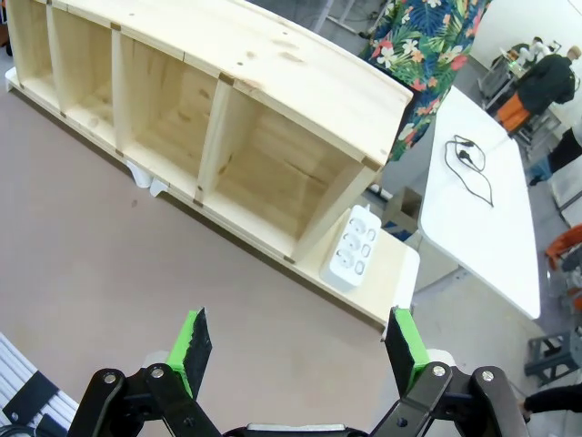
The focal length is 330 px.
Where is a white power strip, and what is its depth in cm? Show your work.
Location: (355, 254)
Endpoints: (337, 241), (369, 257)
Span in pixels = sqrt((369 - 337)**2 + (257 - 241)**2) = 36 px
True span ~ 6.8 cm
Distance from the camera = focal length * true span / span in pixels = 330 * 6.8 / 36 = 62.3 cm
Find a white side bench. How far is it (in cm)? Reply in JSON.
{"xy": [473, 228], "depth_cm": 96.8}
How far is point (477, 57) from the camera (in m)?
4.686
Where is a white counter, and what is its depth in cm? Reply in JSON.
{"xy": [491, 237], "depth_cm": 98.7}
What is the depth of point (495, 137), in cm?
144.2
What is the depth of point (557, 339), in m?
1.840
